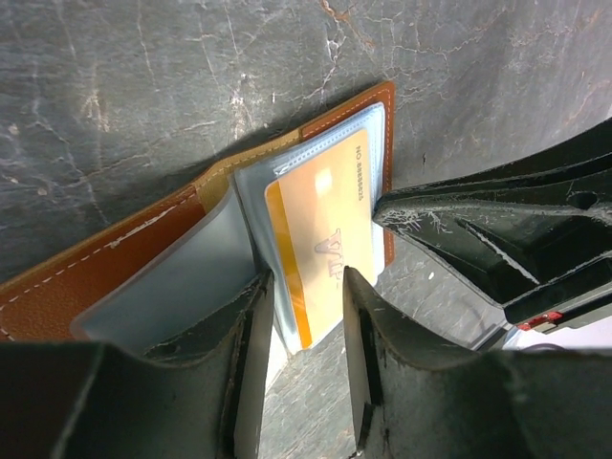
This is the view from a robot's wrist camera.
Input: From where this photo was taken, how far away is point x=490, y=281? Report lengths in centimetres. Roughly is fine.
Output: 18 centimetres
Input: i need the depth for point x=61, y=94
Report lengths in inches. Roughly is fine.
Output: 3 inches
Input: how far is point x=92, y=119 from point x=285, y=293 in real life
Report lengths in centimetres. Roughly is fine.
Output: 9 centimetres
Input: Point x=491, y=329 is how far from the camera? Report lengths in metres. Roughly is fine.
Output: 0.51 metres
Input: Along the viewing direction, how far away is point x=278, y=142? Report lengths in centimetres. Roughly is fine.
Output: 13 centimetres
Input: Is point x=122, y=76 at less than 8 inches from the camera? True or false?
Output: True
